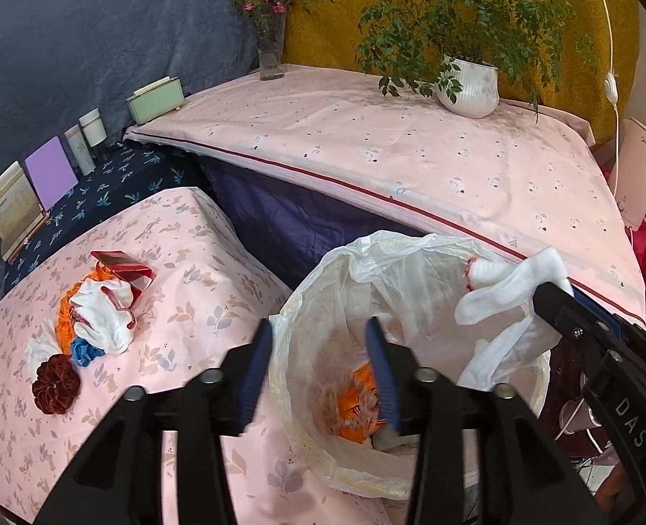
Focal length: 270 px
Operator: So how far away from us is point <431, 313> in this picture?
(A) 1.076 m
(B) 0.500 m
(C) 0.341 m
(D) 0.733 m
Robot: C
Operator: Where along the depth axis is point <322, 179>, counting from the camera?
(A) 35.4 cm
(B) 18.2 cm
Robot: A
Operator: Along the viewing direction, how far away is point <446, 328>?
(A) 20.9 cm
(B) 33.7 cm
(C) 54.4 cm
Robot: B
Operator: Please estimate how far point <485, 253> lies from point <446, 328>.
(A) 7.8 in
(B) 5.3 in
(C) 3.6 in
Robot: B
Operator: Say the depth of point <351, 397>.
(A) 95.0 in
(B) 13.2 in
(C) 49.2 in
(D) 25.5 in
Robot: B
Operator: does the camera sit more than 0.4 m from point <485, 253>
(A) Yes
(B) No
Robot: B
